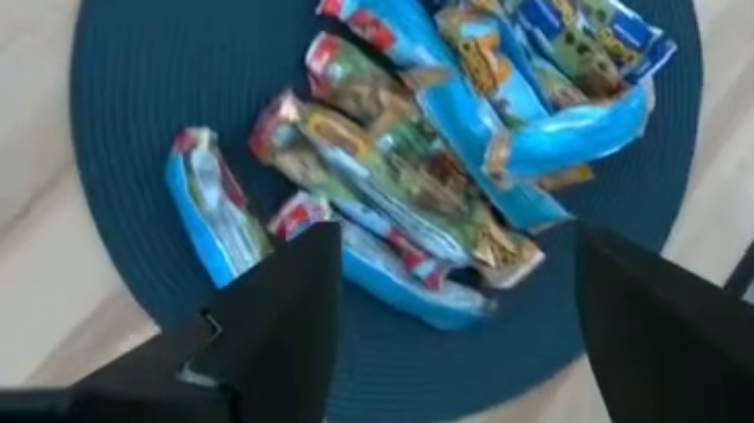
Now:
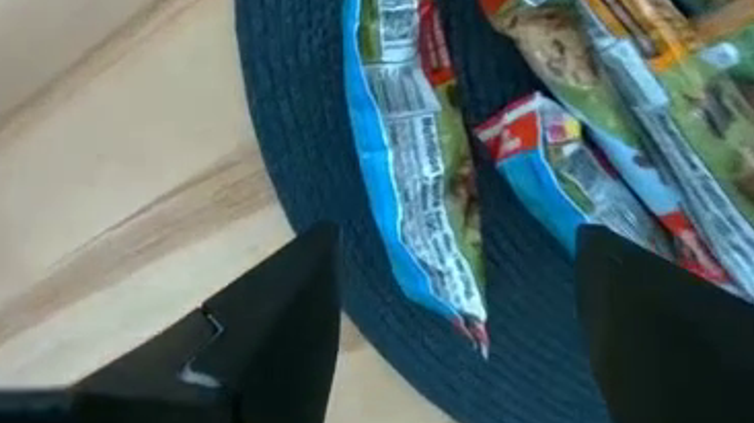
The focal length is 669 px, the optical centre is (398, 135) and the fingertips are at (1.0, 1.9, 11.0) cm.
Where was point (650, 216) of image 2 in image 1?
[380, 239]
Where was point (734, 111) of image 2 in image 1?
[399, 167]
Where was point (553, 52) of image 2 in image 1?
[301, 166]
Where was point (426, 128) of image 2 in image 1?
[240, 233]
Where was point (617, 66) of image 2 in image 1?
[338, 163]
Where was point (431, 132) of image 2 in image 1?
[244, 234]
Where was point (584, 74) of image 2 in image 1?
[321, 173]
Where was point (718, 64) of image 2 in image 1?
[385, 147]
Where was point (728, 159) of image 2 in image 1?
[405, 192]
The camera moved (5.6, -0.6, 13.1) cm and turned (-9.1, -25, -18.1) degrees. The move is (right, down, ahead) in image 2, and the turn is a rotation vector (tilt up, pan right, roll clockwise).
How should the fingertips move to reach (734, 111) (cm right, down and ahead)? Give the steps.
In image 1: (399, 167)
Lens distortion: small, but the parallax is too slight for a reliable depth
Depth: about 16.6 cm
Right of the camera = (x - centre x) * depth / focal length = (734 - 398) * 16.6 / 669 = 8.3 cm
Down from the camera = (y - centre y) * depth / focal length = (111 - 135) * 16.6 / 669 = -0.6 cm
From the fingertips = (right, down, depth) - fingertips = (8.3, -0.6, 16.6) - (1.0, 1.9, 11.0) = (7.3, -2.5, 5.6) cm
Would the fingertips close on that exact spot? no
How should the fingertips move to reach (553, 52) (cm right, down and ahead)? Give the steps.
In image 1: (301, 166)
Lens distortion: small
Corrected for the turn = (301, 166) rotated by (9.1, 25, 18.1) degrees = (608, 74)
Parallax in x = 608 - 553 = 55 px
Pixels from centre = 608 - 398 = 210 px
Depth = (focal length * move right - pixels from centre * move ahead) / parallax = (669 * 5.6 - 210 * 13.1) / 55 = (3746.4 - 2751) / 55 = 995.4 / 55 = 18.1 cm
Right of the camera = (x - centre x) * depth / focal length = (553 - 398) * 18.1 / 669 = 4.2 cm
Down from the camera = (y - centre y) * depth / focal length = (52 - 135) * 18.1 / 669 = -2.2 cm
From the fingertips = (right, down, depth) - fingertips = (4.2, -2.2, 18.1) - (1.0, 1.9, 11.0) = (3.2, -4.1, 7.1) cm
Would the fingertips close on that exact spot? no
